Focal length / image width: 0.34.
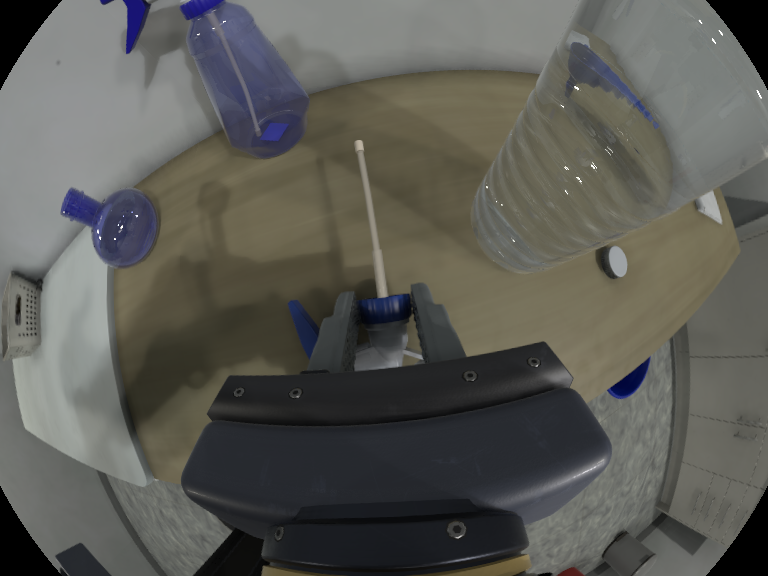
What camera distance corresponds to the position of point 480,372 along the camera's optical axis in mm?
68

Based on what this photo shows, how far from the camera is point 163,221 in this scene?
0.218 m

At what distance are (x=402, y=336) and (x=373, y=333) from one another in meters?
0.017

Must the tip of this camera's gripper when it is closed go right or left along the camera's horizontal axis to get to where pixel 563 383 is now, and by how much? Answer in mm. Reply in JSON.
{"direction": "right", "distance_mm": 50}

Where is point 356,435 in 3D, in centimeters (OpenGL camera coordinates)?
(-0.6, -3.5, -5.4)

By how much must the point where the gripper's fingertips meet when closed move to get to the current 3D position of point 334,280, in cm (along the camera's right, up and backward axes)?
(-3.9, 1.4, -3.7)

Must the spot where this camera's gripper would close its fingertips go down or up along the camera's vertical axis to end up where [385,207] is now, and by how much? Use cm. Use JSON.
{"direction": "up", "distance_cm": 7.5}

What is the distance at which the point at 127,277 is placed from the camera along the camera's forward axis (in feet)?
0.690

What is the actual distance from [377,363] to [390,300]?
0.129 feet

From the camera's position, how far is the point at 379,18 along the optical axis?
15.6 cm

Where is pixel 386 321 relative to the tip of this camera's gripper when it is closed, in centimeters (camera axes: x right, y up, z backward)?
(0.1, -1.0, 2.4)

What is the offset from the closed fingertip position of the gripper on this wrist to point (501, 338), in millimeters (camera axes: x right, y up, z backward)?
(93, -31, -25)

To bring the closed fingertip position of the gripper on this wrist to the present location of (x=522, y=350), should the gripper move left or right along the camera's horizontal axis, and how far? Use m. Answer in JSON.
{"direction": "right", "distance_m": 0.043}

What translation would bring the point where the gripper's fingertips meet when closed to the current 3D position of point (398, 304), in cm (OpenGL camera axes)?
(0.8, 0.0, 2.3)

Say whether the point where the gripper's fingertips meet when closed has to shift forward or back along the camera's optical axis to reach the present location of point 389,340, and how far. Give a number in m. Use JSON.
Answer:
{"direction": "back", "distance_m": 0.020}

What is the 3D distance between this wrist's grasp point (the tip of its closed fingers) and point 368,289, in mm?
37

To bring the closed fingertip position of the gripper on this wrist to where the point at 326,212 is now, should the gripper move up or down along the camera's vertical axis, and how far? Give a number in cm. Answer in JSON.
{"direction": "up", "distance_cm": 7.2}

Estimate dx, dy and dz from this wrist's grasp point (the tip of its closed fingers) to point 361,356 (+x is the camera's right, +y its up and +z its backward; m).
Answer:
(-0.013, -0.032, 0.015)

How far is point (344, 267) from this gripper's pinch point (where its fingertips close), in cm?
5.5

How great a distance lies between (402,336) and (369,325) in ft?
0.065
